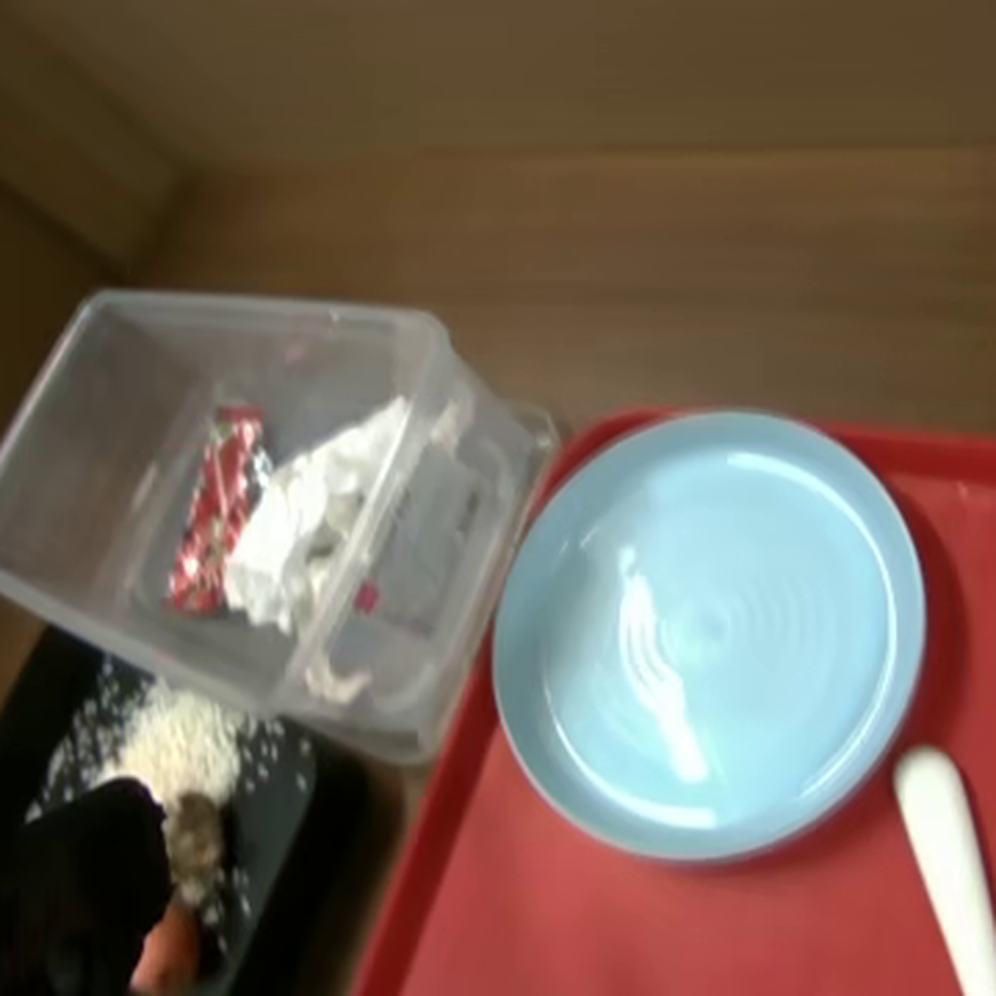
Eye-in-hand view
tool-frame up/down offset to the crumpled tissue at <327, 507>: down by 0.129 metres
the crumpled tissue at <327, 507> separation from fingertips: 0.399 metres
